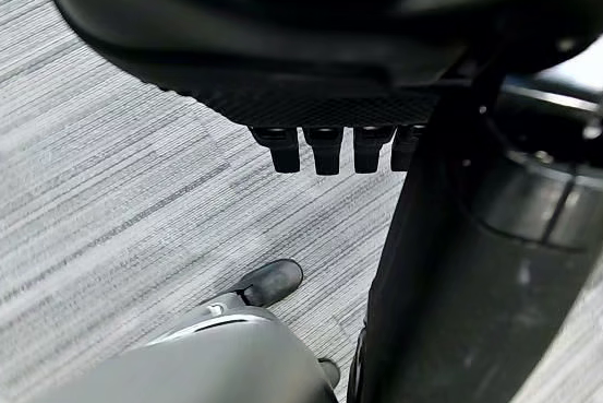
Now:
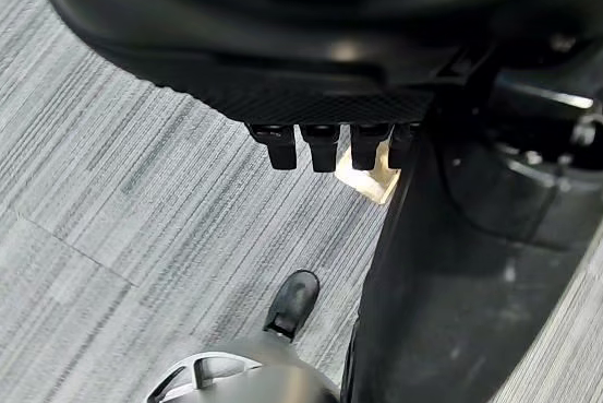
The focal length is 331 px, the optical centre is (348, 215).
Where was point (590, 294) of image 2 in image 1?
[593, 340]
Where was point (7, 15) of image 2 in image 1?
out of view
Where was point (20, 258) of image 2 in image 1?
[140, 95]
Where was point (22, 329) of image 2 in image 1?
[115, 161]
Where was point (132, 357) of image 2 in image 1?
[208, 230]
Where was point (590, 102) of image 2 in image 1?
on the gripper
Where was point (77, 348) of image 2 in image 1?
[161, 201]
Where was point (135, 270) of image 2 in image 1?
[241, 155]
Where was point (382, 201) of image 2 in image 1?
hidden
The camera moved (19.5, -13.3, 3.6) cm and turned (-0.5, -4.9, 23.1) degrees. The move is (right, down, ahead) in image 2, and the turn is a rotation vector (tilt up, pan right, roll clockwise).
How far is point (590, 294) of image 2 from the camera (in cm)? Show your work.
In image 1: (593, 340)
Lens distortion: small
Corrected for the turn = (593, 340) rotated by (0.5, 4.9, -23.1) degrees = (671, 226)
Shift in x = 671 - 590 = 81 px
Pixels from centre = 671 - 348 = 323 px
Depth = (focal length * move right - pixels from centre * move ahead) / shift = (331 * 19.5 - 323 * 3.6) / 81 = (6454.5 - 1162.8) / 81 = 5291.7 / 81 = 65.3 cm
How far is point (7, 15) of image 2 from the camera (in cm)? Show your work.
In image 1: out of view, so can't triangulate
Depth: about 58.6 cm
